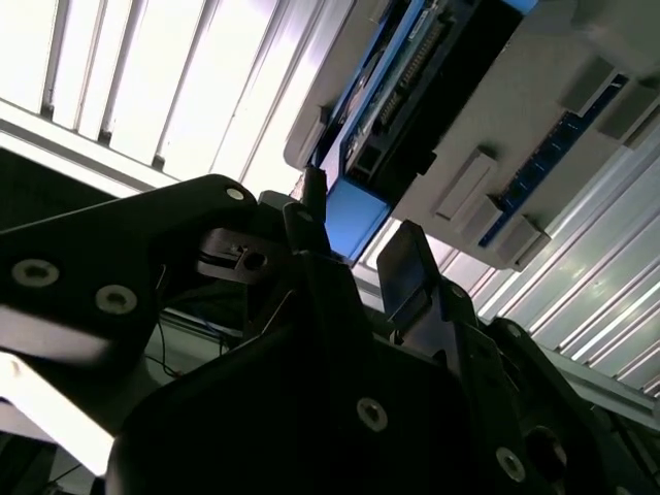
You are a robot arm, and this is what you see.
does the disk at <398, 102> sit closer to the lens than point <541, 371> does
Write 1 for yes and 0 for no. 0
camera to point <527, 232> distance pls 11.8 inches
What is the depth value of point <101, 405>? 2.4 inches
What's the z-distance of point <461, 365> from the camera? 3.4 inches
